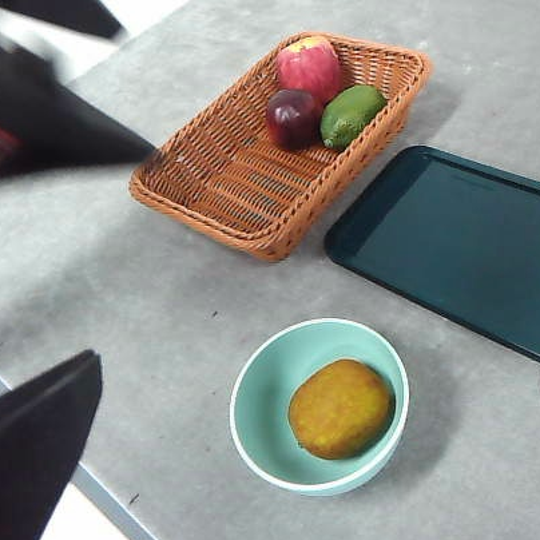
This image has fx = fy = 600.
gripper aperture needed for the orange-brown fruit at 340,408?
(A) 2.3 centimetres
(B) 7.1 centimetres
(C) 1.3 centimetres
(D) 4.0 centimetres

B

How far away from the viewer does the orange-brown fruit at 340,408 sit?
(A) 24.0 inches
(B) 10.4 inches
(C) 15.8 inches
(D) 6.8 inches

C

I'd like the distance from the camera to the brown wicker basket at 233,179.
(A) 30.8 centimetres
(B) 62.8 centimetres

B

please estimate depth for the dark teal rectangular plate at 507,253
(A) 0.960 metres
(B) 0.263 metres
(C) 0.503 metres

C

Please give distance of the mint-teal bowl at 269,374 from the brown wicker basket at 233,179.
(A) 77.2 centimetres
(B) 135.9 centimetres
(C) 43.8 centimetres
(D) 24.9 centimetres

D

